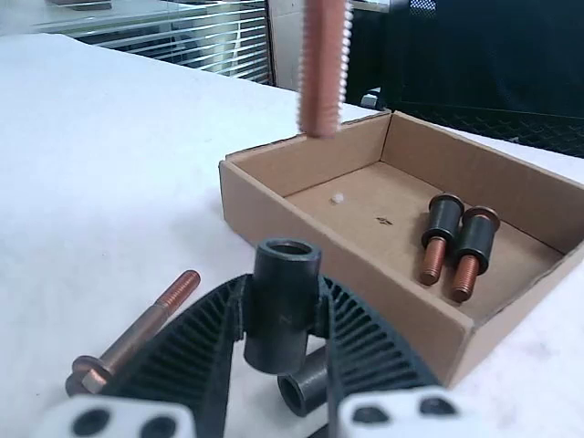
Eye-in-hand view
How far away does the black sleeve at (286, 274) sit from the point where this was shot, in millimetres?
108
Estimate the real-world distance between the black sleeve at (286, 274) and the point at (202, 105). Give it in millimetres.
381
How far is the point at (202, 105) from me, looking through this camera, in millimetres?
447
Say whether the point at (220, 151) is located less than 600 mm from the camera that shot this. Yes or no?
Yes
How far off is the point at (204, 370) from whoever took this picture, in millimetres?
81
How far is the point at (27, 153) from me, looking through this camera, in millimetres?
334
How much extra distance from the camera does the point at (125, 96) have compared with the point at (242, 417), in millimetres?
309
